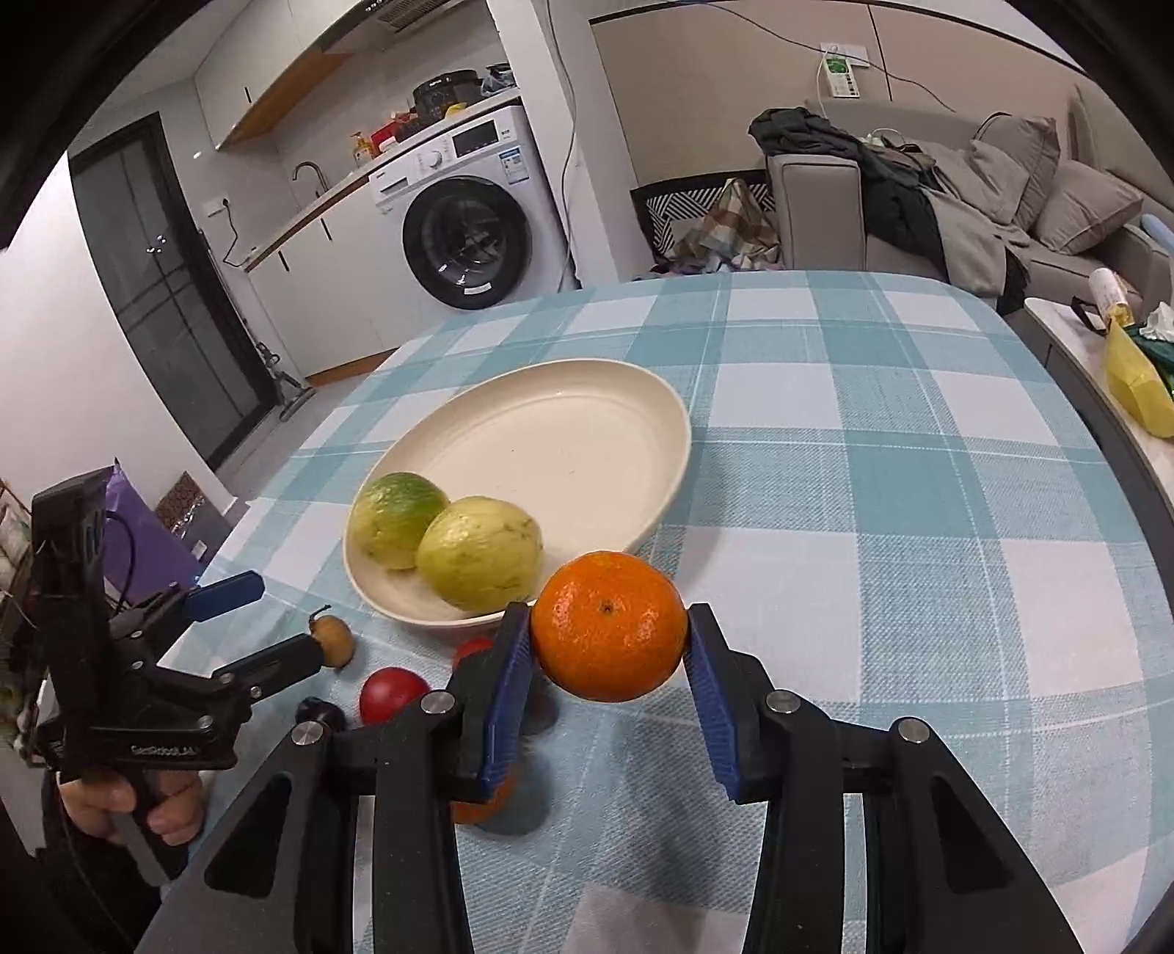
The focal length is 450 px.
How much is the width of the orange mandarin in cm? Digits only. 3.9
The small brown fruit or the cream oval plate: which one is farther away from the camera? cream oval plate
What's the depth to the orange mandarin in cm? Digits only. 10.2
